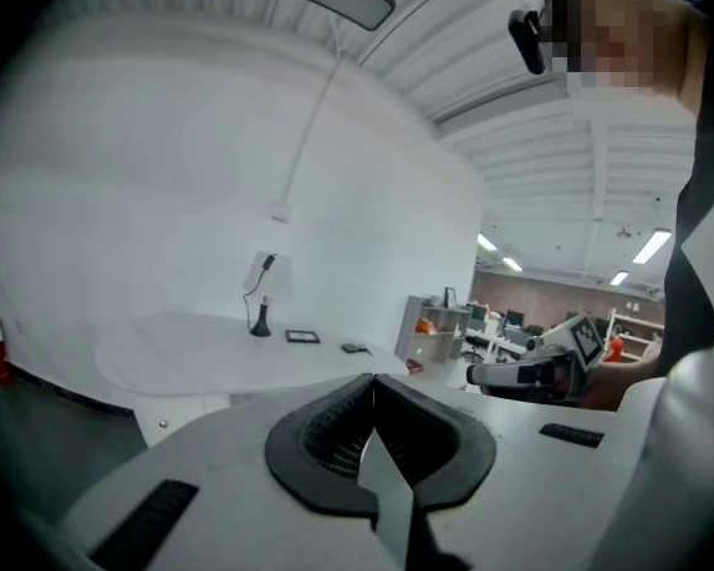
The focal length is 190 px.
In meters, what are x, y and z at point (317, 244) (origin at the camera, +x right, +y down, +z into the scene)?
(-0.218, -0.227, 1.019)

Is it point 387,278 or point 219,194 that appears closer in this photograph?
point 219,194

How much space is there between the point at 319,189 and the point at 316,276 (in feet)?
1.600

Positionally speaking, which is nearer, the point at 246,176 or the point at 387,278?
the point at 246,176

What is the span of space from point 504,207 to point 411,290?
2.151 meters

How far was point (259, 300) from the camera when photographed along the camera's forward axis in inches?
36.34

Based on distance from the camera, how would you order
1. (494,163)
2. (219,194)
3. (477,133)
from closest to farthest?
(219,194) < (477,133) < (494,163)

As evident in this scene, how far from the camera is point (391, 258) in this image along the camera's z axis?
126.9 cm

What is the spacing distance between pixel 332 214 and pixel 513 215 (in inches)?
111.41

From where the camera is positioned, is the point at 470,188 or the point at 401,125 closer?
the point at 401,125

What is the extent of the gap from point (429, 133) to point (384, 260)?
118.9 centimetres

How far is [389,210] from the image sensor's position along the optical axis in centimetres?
120.3

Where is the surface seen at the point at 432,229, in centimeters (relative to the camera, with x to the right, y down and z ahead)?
(60.9, -45.7, 142.2)

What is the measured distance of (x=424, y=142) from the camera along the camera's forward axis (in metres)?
1.246

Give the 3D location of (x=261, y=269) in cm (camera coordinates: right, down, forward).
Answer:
(-37.2, -6.2, 69.5)

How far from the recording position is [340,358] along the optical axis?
765 millimetres

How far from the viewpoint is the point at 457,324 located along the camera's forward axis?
5.202ft

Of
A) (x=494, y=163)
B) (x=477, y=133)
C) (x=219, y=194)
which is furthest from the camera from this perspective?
(x=494, y=163)

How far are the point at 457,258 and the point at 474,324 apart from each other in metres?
2.299

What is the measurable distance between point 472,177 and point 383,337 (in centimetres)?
183.7

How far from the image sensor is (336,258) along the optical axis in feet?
3.558

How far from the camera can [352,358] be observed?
79.1 centimetres

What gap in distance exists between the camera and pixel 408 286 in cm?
139.8
